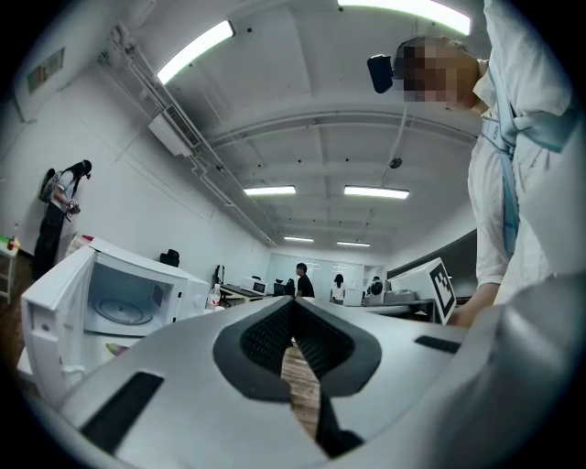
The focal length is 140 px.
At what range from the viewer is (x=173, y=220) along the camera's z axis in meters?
2.48

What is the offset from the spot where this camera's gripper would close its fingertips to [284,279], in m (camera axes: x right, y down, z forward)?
(-0.387, 1.959, 5.591)

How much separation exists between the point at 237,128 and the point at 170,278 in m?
2.78

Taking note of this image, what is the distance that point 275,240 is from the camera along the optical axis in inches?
251.55

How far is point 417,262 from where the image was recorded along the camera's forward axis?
347.2 cm

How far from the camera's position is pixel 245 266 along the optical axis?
5.03 metres

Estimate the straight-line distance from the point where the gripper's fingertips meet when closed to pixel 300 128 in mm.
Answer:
2611

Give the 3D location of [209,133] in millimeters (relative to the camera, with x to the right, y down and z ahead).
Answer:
(-1722, -2043, 2218)

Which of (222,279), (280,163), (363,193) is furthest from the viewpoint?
(222,279)

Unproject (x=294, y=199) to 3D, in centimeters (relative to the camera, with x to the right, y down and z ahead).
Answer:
(3.6, -105.1, 425.8)

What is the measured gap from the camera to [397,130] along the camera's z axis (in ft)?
5.50

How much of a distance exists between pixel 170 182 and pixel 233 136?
64.60 inches

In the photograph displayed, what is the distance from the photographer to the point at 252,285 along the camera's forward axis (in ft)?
8.24

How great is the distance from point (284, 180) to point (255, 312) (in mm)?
3771

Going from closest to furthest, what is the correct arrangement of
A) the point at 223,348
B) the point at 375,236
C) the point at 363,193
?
1. the point at 223,348
2. the point at 363,193
3. the point at 375,236

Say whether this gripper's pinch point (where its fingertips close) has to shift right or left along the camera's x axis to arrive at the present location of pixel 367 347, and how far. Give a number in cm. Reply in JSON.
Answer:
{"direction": "right", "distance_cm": 2.2}

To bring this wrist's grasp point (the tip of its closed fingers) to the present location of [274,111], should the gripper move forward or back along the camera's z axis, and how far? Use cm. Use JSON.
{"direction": "forward", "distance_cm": 165.5}

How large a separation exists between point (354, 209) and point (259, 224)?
3.41 meters

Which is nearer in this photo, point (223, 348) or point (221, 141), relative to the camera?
point (223, 348)

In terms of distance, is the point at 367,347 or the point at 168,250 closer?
the point at 367,347

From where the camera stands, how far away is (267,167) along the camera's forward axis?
10.501ft

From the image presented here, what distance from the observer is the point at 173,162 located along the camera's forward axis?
222.3 cm

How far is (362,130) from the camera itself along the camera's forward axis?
1.92 metres

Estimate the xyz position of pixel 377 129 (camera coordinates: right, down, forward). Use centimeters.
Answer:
(143.1, -175.0, 180.6)

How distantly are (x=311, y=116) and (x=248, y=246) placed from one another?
4547 mm

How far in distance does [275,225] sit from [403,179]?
188.95 inches

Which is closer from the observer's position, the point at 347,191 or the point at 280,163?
the point at 347,191
